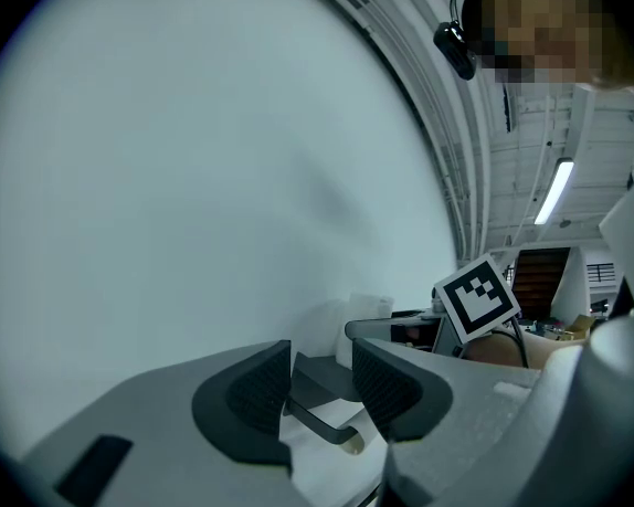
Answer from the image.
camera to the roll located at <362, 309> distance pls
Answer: Around 21.5 cm
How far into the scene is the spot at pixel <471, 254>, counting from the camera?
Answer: Around 274.5 cm
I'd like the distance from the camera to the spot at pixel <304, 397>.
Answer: Around 17.9 cm
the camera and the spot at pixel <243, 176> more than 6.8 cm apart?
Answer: Yes
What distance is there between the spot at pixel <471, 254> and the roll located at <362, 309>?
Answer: Around 408.2 cm
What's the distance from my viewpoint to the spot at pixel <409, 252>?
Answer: Around 51.4 cm
